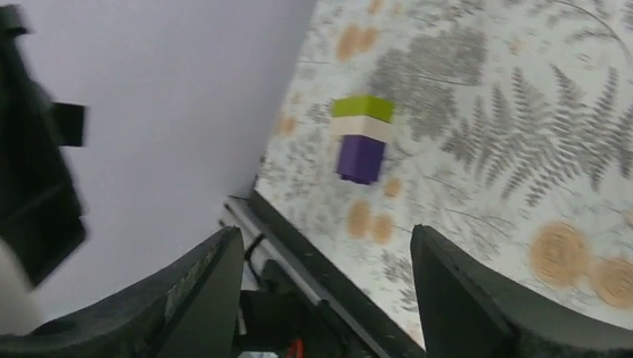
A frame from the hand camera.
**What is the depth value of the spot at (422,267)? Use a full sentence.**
The depth of the spot at (422,267) is 12.9 centimetres.

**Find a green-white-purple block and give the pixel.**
(363,139)

